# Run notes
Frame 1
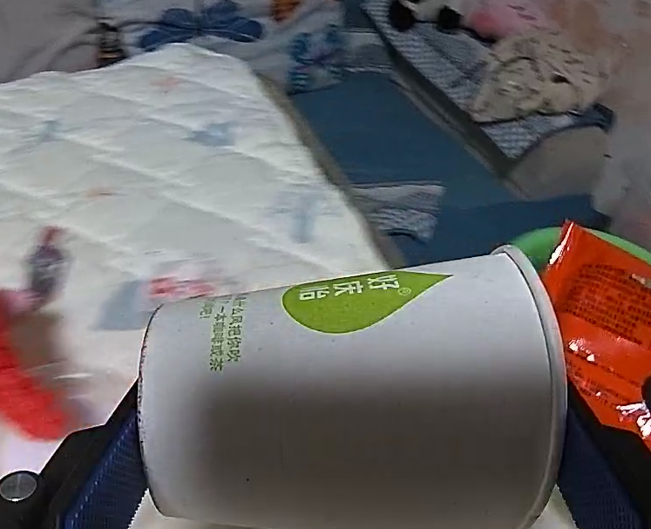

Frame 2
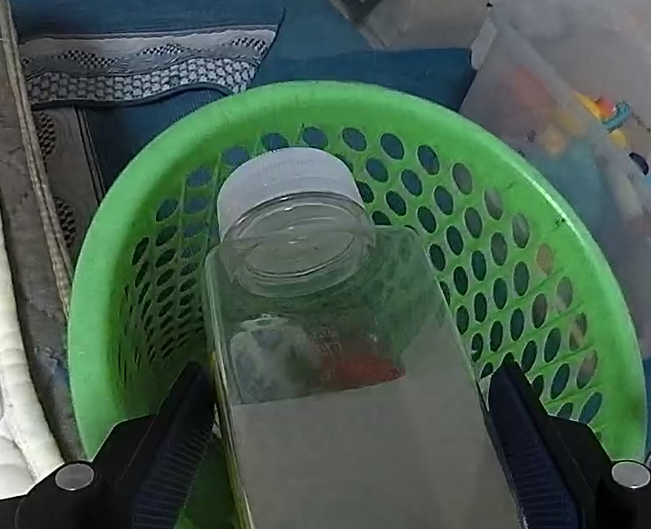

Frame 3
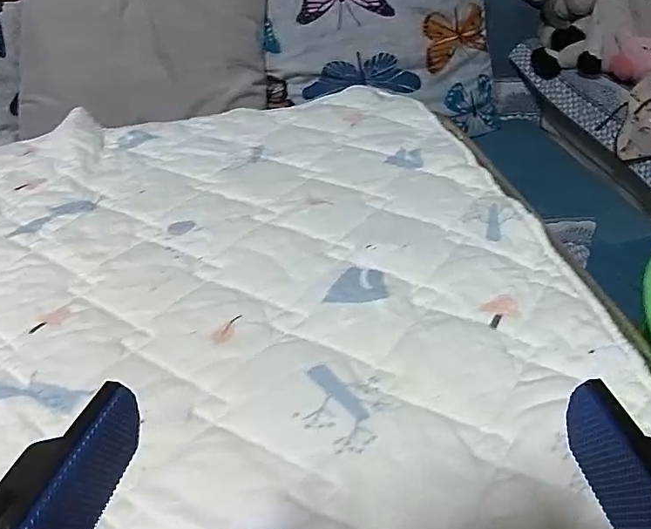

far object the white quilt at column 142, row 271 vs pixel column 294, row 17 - Pixel column 294, row 17.
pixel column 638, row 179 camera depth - 97.1 cm.
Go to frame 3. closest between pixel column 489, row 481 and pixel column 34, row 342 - Pixel column 489, row 481.
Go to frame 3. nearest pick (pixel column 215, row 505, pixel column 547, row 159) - Pixel column 215, row 505.
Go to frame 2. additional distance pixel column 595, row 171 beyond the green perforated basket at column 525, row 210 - 19.1 cm.
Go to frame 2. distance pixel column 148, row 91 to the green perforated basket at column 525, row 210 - 51.6 cm.
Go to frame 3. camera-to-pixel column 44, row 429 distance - 26.8 cm.
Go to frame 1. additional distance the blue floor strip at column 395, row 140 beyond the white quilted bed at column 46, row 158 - 72.6 cm.
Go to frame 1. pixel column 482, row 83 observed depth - 101.2 cm.
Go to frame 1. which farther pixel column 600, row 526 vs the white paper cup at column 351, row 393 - The white paper cup at column 351, row 393.
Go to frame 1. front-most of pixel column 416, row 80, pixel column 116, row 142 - Pixel column 116, row 142.
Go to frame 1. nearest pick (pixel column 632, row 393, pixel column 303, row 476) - Pixel column 303, row 476.
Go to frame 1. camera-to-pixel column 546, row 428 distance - 9.1 cm.
